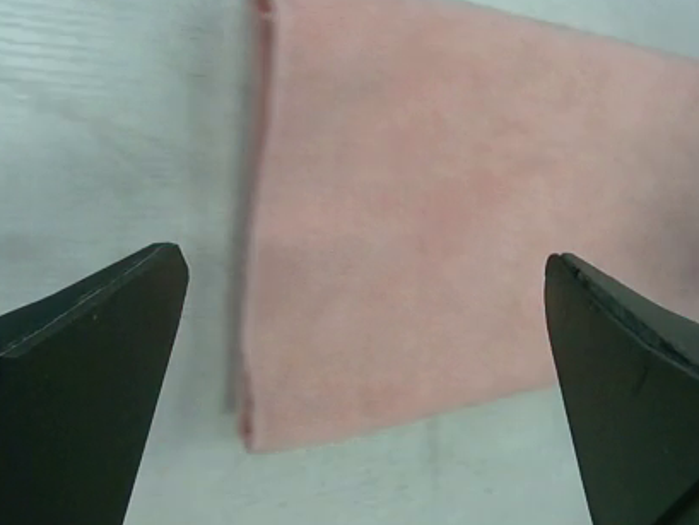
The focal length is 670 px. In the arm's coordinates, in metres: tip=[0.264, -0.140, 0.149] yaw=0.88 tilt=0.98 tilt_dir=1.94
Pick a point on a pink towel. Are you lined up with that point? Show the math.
Pink towel: pixel (450, 144)
Spot straight below the gripper: (169, 208)
Offset right in the picture ≈ 0.133 m
Offset up in the picture ≈ 0.024 m
Picture right, in the arm's axes = (cos(yaw), sin(yaw)) = (cos(0.88), sin(0.88)) = (0.637, 0.771)
Picture up, in the arm's axes = (-sin(yaw), cos(yaw)) = (-0.771, 0.637)
Move = offset right × picture right + offset up × picture up = 0.133 × (0.637, 0.771) + 0.024 × (-0.771, 0.637) = (0.066, 0.118) m
Goal = tip + move = (0.264, -0.140) + (0.066, 0.118) = (0.330, -0.022) m
Length of the move = √(0.066² + 0.118²) = 0.135 m
Lined up (within 0.02 m)? 0.135 ≥ 0.02, so no
